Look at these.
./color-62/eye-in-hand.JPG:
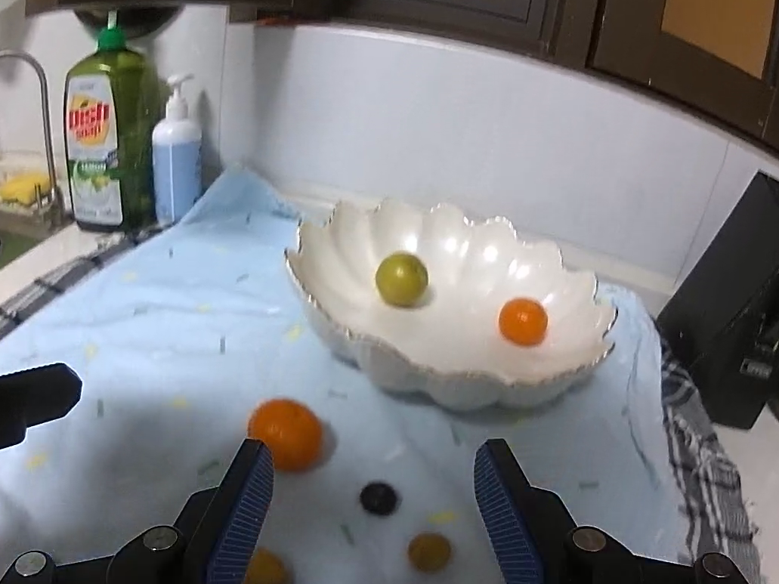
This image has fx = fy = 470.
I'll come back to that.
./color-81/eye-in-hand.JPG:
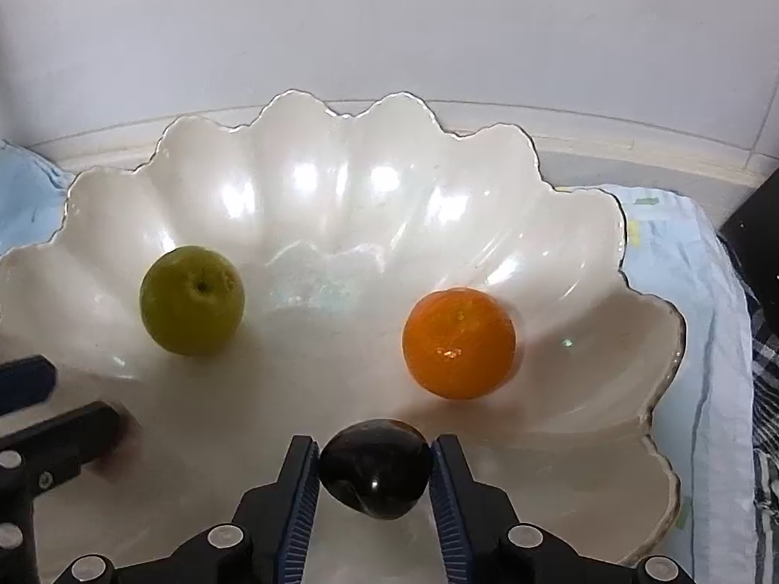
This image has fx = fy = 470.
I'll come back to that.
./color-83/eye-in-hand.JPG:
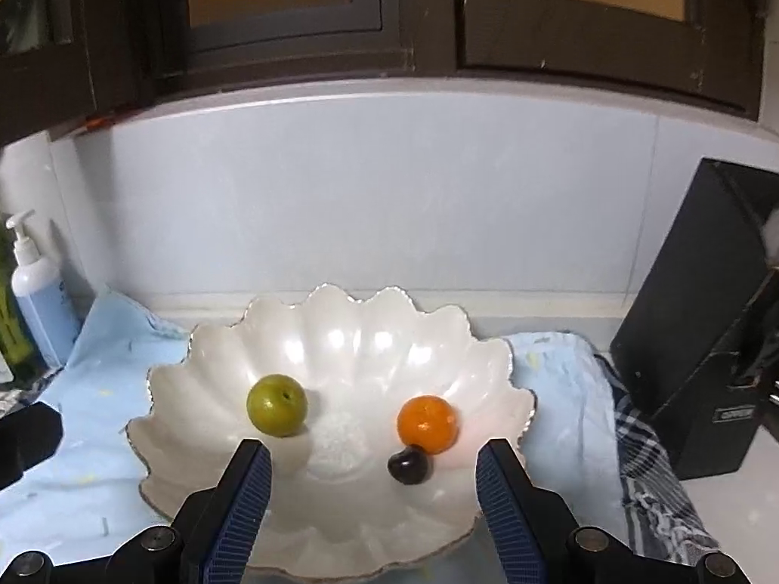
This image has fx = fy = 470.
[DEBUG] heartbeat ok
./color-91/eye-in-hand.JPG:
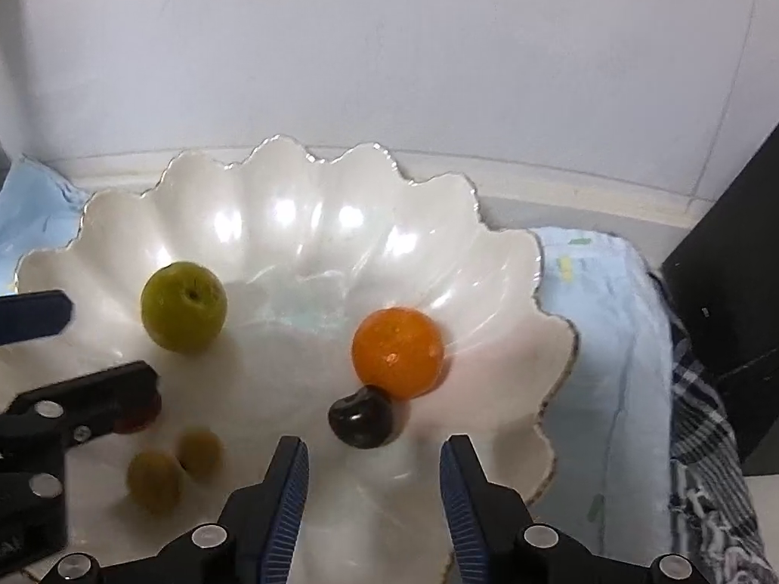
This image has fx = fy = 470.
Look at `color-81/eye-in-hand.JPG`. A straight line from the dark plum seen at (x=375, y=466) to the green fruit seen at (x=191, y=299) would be 112 mm long.
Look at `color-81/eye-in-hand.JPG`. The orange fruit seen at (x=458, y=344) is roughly 45 mm across.
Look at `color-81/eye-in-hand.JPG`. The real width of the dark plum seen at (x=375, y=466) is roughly 27 mm.
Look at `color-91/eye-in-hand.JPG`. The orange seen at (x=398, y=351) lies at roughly 211 mm from the camera.
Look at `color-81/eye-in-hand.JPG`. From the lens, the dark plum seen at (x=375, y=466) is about 108 mm away.
